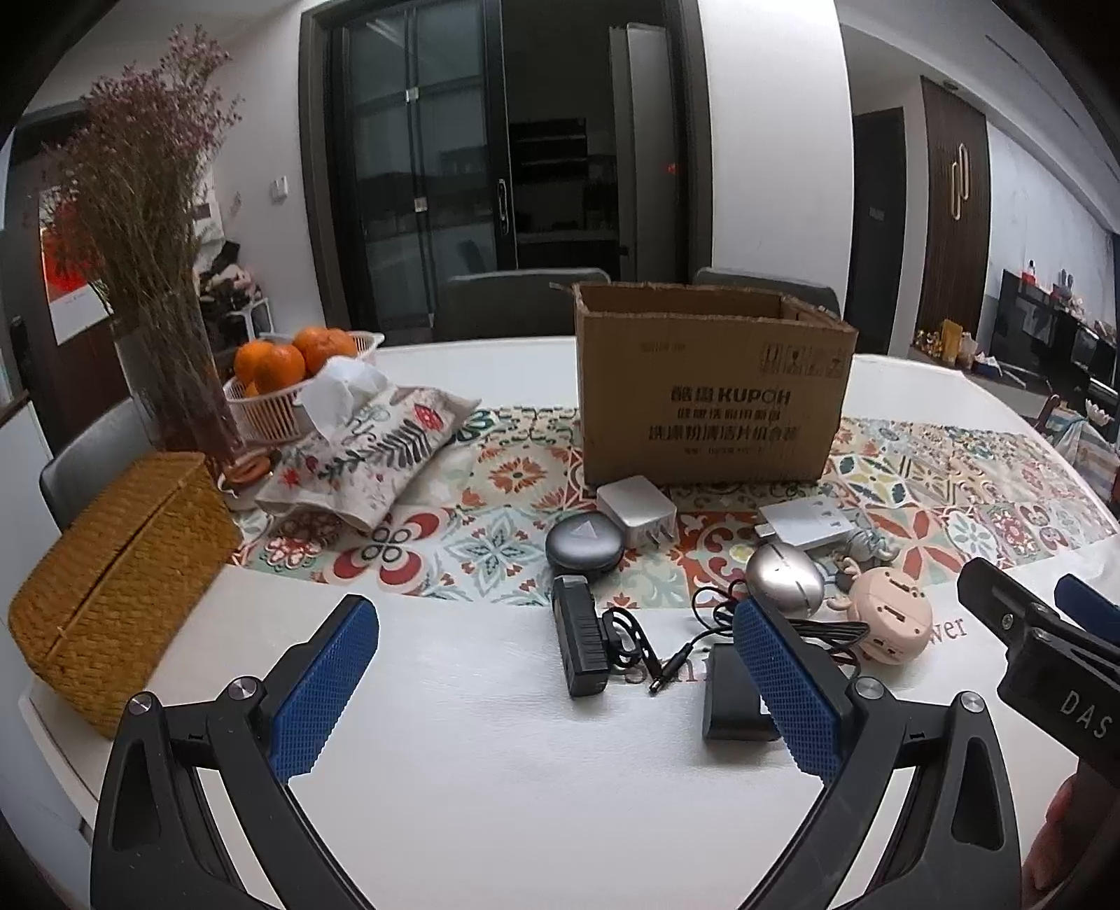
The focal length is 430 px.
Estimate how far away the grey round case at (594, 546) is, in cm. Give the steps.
Actual size ≈ 5.3 cm
Opposite edges: (545, 546), (625, 546)
Apparent size = 625 − 545 = 80 px
Depth = focal length × actual size / apparent size = 430 × 5.3 / 80 = 28.5 cm
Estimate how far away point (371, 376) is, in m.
0.392
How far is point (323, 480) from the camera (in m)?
0.329
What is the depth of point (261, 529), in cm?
34.6
